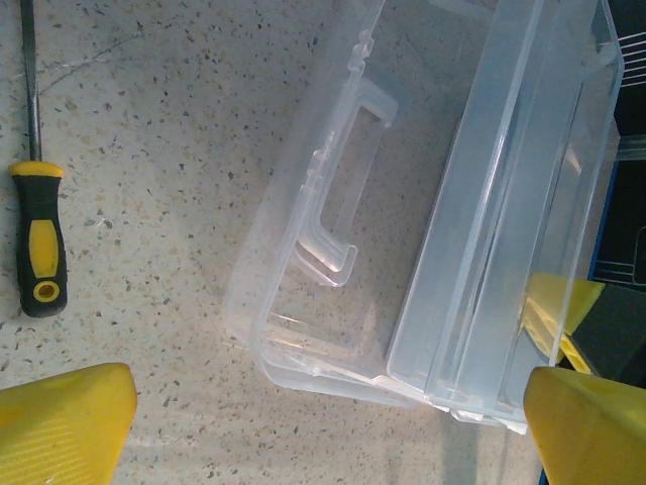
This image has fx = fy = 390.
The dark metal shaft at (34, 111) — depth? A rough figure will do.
About 152 mm.

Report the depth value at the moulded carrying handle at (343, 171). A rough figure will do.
About 265 mm.

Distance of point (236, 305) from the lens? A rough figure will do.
About 226 mm.

